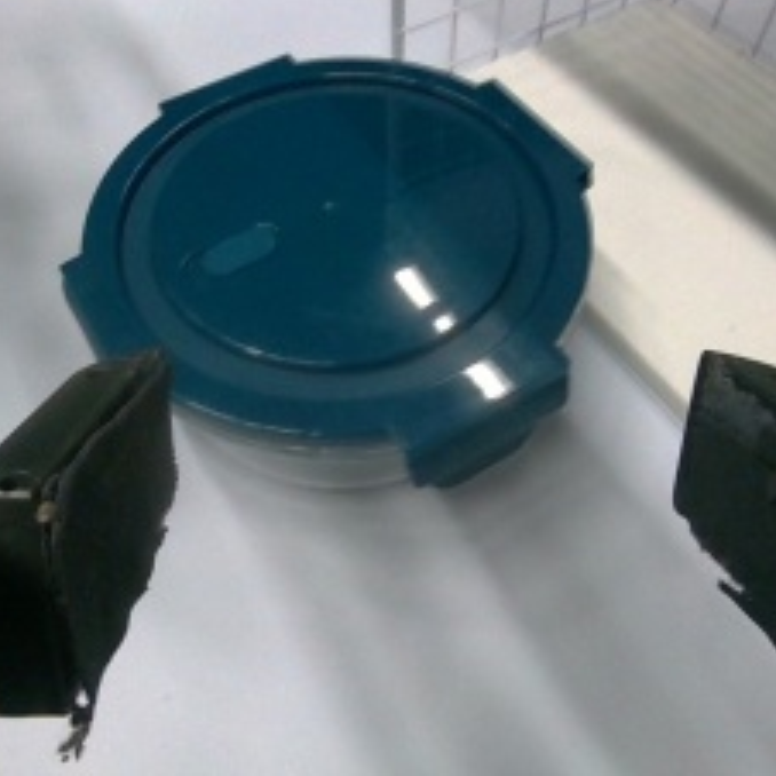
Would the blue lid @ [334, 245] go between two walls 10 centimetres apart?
No.
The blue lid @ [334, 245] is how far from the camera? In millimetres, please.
I'd estimate 208 millimetres.
